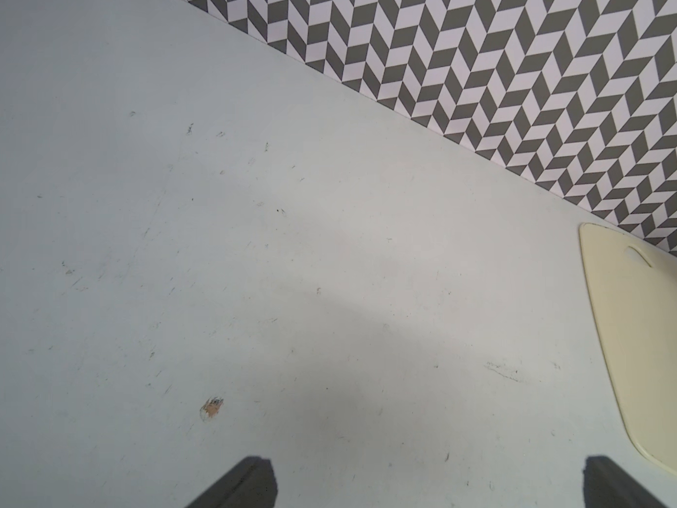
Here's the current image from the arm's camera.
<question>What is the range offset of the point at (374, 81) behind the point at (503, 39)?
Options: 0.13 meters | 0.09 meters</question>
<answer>0.09 meters</answer>
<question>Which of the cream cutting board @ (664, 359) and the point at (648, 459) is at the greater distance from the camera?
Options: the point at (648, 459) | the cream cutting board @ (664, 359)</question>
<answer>the cream cutting board @ (664, 359)</answer>
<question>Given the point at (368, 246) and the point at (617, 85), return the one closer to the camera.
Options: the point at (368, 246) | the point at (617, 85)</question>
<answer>the point at (368, 246)</answer>
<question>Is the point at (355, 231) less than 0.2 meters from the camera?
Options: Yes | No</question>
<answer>No</answer>
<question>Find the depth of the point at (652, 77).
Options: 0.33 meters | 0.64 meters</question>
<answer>0.33 meters</answer>
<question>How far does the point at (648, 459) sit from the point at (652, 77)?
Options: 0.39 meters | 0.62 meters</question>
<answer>0.39 meters</answer>
